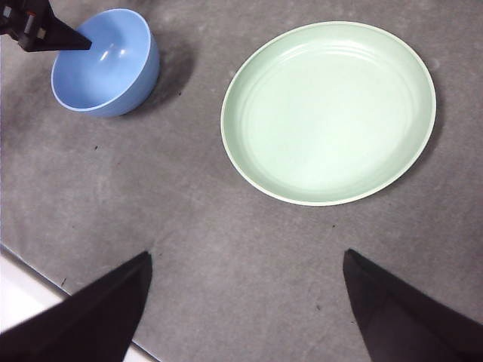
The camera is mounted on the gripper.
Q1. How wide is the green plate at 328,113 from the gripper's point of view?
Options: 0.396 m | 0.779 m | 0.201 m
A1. 0.201 m

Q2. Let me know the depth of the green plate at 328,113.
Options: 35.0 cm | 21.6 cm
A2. 35.0 cm

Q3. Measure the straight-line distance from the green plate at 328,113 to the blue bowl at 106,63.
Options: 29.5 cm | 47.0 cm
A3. 29.5 cm

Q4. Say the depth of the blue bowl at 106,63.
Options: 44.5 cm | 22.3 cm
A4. 44.5 cm

